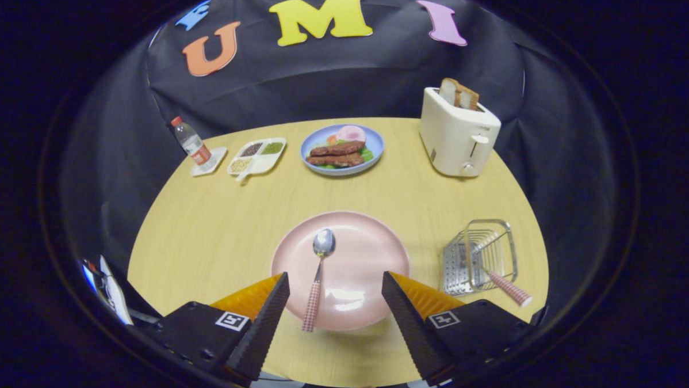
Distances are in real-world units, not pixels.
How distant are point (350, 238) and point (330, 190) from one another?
13.0cm

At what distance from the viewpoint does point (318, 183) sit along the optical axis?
0.391 metres

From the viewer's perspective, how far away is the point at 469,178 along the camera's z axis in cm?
36.6

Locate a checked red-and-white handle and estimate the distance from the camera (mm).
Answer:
(312, 304), 201 mm

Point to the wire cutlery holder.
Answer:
[482,255]

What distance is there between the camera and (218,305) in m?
0.068

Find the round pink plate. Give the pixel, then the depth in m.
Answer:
(370, 255), 0.262 m

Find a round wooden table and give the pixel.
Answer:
[209, 227]

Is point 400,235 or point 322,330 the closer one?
point 322,330

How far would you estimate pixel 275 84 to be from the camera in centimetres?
54.7

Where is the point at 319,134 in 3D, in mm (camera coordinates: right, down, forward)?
(-68, -186, 484)

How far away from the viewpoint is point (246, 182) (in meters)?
0.414

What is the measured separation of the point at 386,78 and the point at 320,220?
1.990ft

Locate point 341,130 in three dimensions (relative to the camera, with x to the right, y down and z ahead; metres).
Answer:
(-0.008, -0.203, 0.490)

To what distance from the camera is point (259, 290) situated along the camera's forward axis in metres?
0.100

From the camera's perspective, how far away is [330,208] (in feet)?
1.119

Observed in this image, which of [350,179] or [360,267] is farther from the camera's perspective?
[350,179]

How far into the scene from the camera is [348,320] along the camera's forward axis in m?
0.189

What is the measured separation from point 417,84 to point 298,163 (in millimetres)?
552

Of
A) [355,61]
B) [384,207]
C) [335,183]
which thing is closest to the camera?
[384,207]

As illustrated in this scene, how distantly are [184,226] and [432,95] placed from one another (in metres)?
0.690
